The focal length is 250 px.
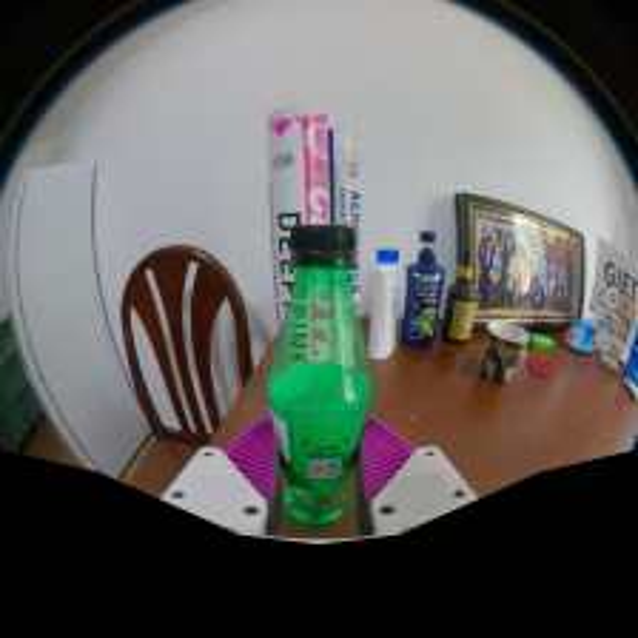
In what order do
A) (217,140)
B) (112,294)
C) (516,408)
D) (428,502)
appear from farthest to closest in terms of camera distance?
(112,294), (217,140), (516,408), (428,502)

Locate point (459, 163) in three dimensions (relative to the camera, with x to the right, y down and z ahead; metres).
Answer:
(0.383, -0.420, 0.496)

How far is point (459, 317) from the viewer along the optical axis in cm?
47.9

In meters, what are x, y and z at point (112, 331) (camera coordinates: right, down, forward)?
(-0.925, 0.061, 0.817)

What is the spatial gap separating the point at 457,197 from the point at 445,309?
0.289 metres

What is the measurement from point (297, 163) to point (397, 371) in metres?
0.372

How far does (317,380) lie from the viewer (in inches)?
3.82

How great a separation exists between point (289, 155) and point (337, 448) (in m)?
0.251

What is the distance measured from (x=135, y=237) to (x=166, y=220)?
0.167 m

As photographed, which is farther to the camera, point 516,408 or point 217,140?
point 217,140

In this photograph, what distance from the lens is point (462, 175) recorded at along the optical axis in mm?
508

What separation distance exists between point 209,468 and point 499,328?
1.645 feet

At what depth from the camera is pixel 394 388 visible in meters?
0.387

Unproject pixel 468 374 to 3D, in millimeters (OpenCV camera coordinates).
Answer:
(280, 106, 399)

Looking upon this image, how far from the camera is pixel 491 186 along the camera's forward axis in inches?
19.81

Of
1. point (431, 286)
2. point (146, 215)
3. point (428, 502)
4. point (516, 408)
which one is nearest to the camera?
point (428, 502)

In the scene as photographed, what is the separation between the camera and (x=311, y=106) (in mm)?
192

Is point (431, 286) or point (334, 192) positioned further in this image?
point (431, 286)

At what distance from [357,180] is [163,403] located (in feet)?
3.713

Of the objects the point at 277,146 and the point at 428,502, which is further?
the point at 277,146

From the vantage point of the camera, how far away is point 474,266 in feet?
1.748

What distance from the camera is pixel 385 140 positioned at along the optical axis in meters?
0.502

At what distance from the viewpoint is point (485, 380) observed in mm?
376
